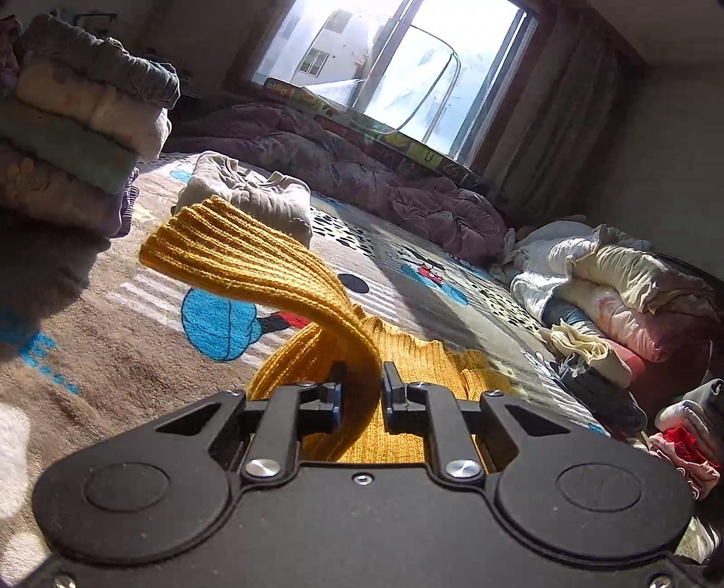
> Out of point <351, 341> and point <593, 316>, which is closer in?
Point <351, 341>
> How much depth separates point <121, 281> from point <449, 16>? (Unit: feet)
~3.9 ft
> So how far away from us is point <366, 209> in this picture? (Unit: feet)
~4.6 ft
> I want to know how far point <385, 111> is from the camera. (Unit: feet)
~5.3 ft
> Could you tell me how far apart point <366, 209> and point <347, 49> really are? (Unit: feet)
~3.2 ft
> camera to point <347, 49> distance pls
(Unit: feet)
~4.9 ft
